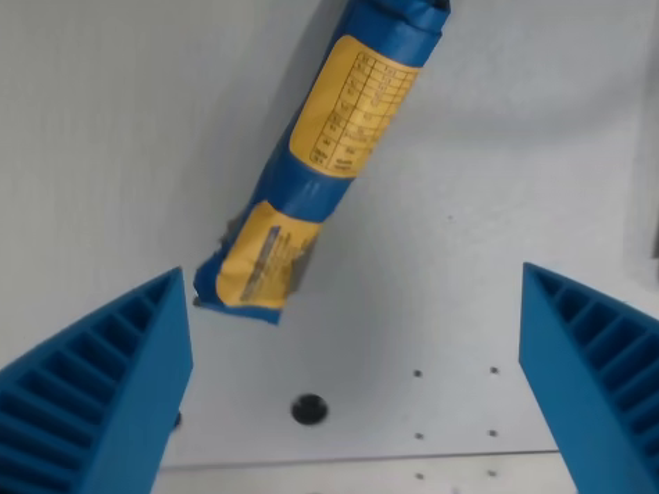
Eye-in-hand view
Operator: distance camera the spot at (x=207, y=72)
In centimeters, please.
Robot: 33.8 cm
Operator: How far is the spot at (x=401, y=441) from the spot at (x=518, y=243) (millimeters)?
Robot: 118 mm
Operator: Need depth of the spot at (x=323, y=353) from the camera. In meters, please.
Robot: 0.393 m
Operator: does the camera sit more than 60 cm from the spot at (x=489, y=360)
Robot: no
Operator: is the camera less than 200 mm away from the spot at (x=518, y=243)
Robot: no
